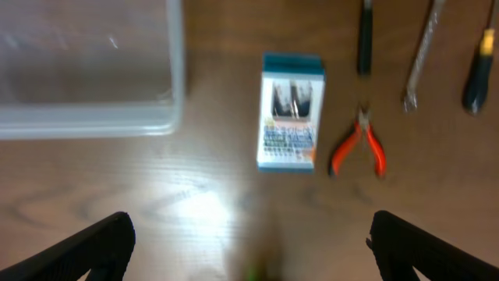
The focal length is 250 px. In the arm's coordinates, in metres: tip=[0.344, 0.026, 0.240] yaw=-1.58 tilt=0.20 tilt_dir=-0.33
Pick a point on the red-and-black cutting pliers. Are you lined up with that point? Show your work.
Red-and-black cutting pliers: at (362, 124)
Going straight down, the gripper lands at: (236, 120)
Gap right in the picture ≈ 0.170 m
Gap up in the picture ≈ -0.003 m
Picture right, in the arm's axes = (cos(yaw), sin(yaw)) = (cos(-1.58), sin(-1.58)) = (-0.009, -1.000)
Picture up, in the arm's axes = (-sin(yaw), cos(yaw)) = (1.000, -0.009)
Move = gap right × picture right + gap up × picture up = 0.170 × (-0.009, -1.000) + (-0.003) × (1.000, -0.009) = (-0.005, -0.170) m
Target = tip + move = (0.344, 0.026) + (-0.005, -0.170) = (0.339, -0.144) m
Length of the move = √((-0.005)² + (-0.170)²) = 0.170 m
Lined up (within 0.02 m)? 0.170 ≥ 0.02, so no
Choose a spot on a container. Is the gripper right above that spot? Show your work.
Container: at (92, 83)
Going straight down, the gripper lands at: (236, 120)
Gap right in the picture ≈ -0.183 m
Gap up in the picture ≈ 0.050 m
Picture right, in the arm's axes = (cos(yaw), sin(yaw)) = (cos(-1.58), sin(-1.58)) = (-0.009, -1.000)
Picture up, in the arm's axes = (-sin(yaw), cos(yaw)) = (1.000, -0.009)
Move = gap right × picture right + gap up × picture up = -0.183 × (-0.009, -1.000) + 0.050 × (1.000, -0.009) = (0.052, 0.183) m
Target = tip + move = (0.344, 0.026) + (0.052, 0.183) = (0.396, 0.209) m
Length of the move = √(0.052² + 0.183²) = 0.190 m
Lined up (within 0.02 m)? 0.190 ≥ 0.02, so no
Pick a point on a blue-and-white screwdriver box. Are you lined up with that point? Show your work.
Blue-and-white screwdriver box: at (293, 74)
Going straight down, the gripper lands at: (236, 120)
Gap right in the picture ≈ 0.069 m
Gap up in the picture ≈ 0.061 m
Picture right, in the arm's axes = (cos(yaw), sin(yaw)) = (cos(-1.58), sin(-1.58)) = (-0.009, -1.000)
Picture up, in the arm's axes = (-sin(yaw), cos(yaw)) = (1.000, -0.009)
Move = gap right × picture right + gap up × picture up = 0.069 × (-0.009, -1.000) + 0.061 × (1.000, -0.009) = (0.060, -0.070) m
Target = tip + move = (0.344, 0.026) + (0.060, -0.070) = (0.404, -0.044) m
Length of the move = √(0.060² + (-0.070)²) = 0.092 m
Lined up (within 0.02 m)? 0.092 ≥ 0.02, so no
